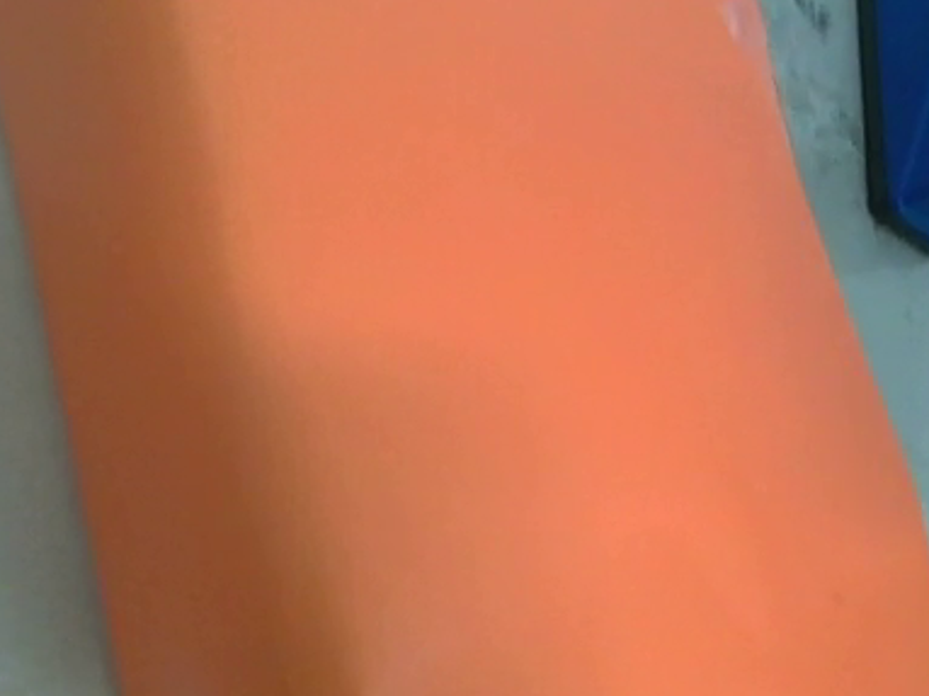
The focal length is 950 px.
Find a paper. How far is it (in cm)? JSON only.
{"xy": [462, 396], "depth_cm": 13.6}
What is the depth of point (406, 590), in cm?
12.7
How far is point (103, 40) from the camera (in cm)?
13.8
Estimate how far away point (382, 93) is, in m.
0.14
